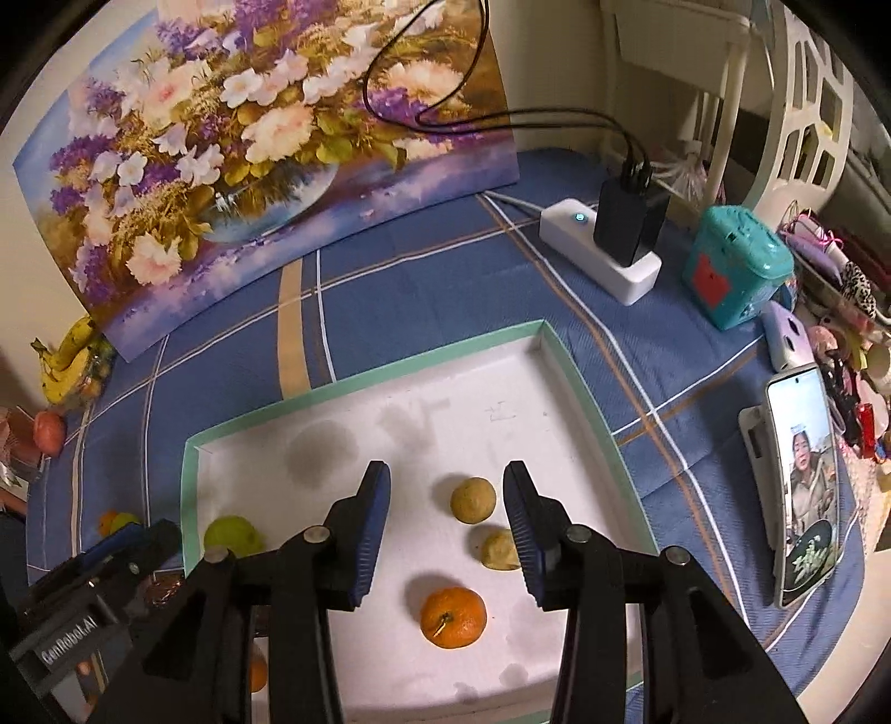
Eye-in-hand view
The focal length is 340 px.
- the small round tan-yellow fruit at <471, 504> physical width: 26 millimetres.
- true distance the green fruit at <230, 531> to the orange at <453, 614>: 144 millimetres.
